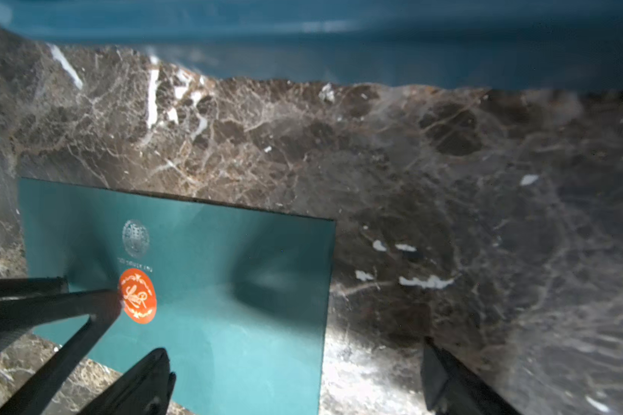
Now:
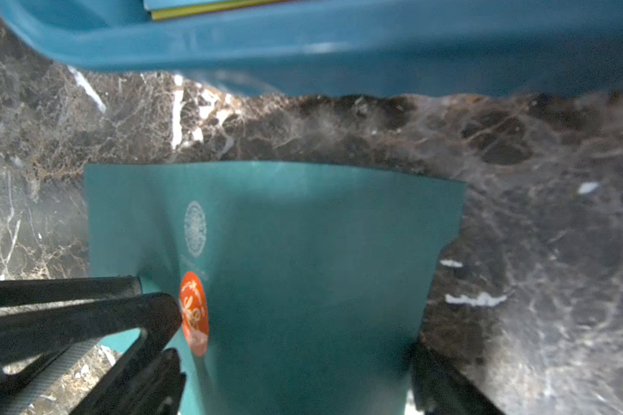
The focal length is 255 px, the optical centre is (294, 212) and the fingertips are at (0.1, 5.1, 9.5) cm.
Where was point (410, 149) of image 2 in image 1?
[372, 137]
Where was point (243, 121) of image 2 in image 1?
[216, 103]
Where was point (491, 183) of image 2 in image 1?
[444, 172]
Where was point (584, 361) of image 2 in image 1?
[517, 340]
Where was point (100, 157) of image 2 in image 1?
[77, 134]
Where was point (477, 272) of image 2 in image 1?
[428, 257]
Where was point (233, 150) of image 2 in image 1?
[206, 131]
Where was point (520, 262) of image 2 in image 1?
[467, 248]
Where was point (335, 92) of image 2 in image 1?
[303, 78]
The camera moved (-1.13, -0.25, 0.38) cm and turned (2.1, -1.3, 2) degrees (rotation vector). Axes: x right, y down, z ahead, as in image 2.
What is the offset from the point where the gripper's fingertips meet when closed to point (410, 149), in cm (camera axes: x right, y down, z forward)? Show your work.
In image 1: (372, 137)
Lens distortion: small
Corrected for the turn = (372, 137) rotated by (-2.1, 1.3, -2) degrees = (375, 144)
Shift in x = 375 - 410 = -35 px
Pixels from centre = 375 - 294 = 81 px
Depth = (focal length * move right - pixels from centre * move ahead) / shift = (255 * (-1.13) - 81 * 0.38) / (-35) = (-288.15 - 30.78) / (-35) = -318.93 / (-35) = 9.1 cm
Right of the camera: about 4.2 cm
Down from the camera: about -2.1 cm
Offset = (right, down, depth) - fingertips = (4.2, -2.1, 9.1) - (0.1, 5.1, 9.5) = (4.1, -7.2, -0.4) cm
If I closed now, would that point be between the fingertips? no
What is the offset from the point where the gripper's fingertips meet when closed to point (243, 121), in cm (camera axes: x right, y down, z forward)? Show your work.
In image 1: (216, 103)
Lens distortion: small
Corrected for the turn = (216, 103) rotated by (-2.1, 1.3, -2) degrees = (220, 117)
Shift in x = 220 - 243 = -23 px
Pixels from centre = 220 - 294 = -74 px
Depth = (focal length * move right - pixels from centre * move ahead) / shift = (255 * (-1.13) - (-74) * 0.38) / (-23) = (-288.15 - (-28.12)) / (-23) = -260.03 / (-23) = 11.3 cm
Right of the camera: about -2.3 cm
Down from the camera: about -3.8 cm
Offset = (right, down, depth) - fingertips = (-2.3, -3.8, 11.3) - (0.1, 5.1, 9.5) = (-2.4, -8.9, 1.8) cm
If I closed now, would that point be between the fingertips? no
